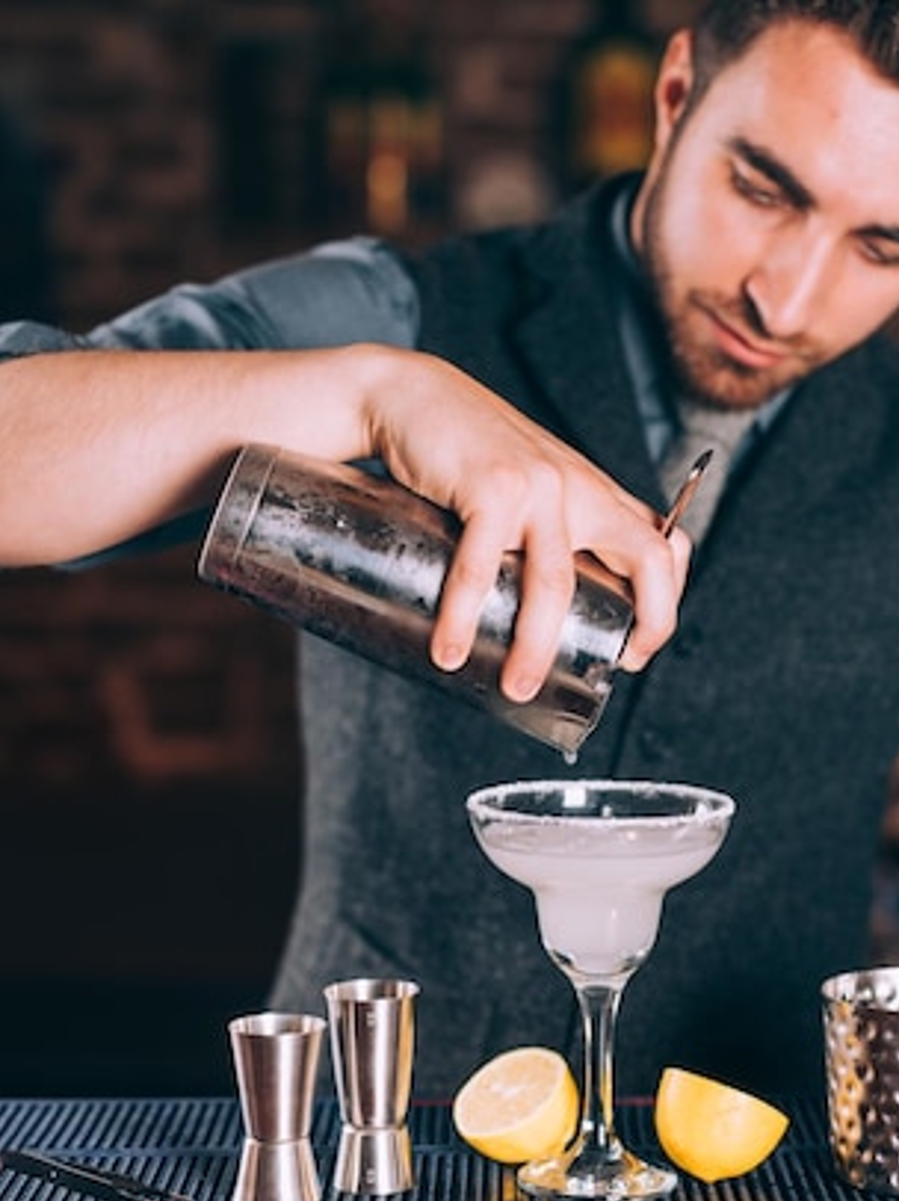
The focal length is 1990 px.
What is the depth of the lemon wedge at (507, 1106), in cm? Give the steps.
Edges: (453, 1106), (578, 1106)
True size ~ 8.1 cm
Size in pixels = 578 - 453 = 125 px
Distance from the camera = focal length * true size / size in pixels = 1990 * 8.1 / 125 = 129.0 cm
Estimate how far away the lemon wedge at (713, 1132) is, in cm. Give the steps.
Edges: (655, 1096), (779, 1146)
True size ~ 8.4 cm
Size in pixels = sqrt((779 - 655)**2 + (1146 - 1096)**2) = 134 px
Distance from the camera = focal length * true size / size in pixels = 1990 * 8.4 / 134 = 124.7 cm
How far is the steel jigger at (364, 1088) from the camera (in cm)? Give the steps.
Edges: (370, 978), (370, 1198)
True size ~ 13.7 cm
Size in pixels = 1198 - 978 = 220 px
Distance from the camera = focal length * true size / size in pixels = 1990 * 13.7 / 220 = 123.9 cm
